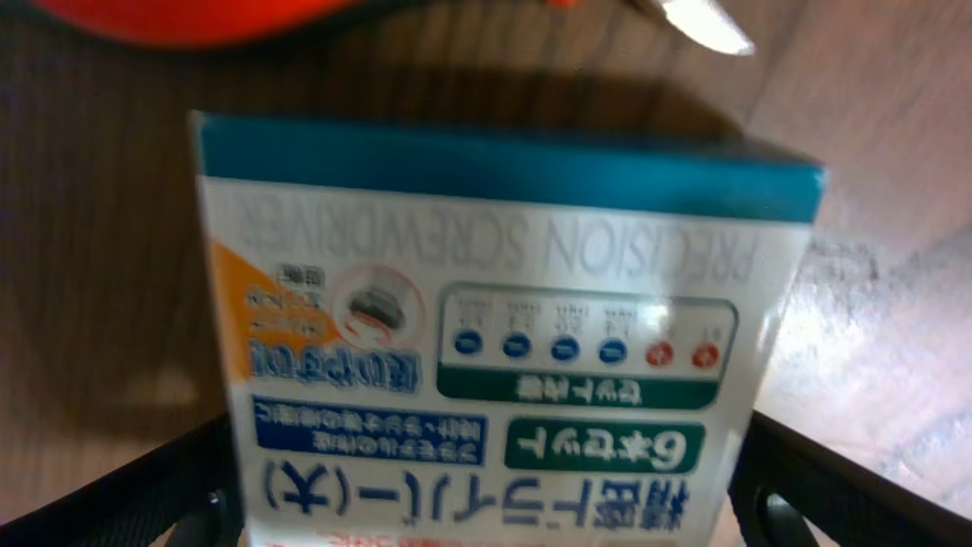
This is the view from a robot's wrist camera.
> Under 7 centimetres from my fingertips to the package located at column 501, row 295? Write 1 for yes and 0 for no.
1
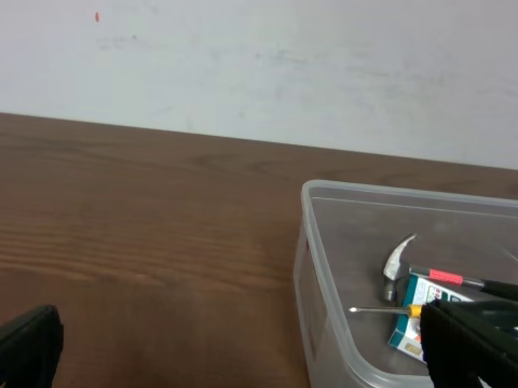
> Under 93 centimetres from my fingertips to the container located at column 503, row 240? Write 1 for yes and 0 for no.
1
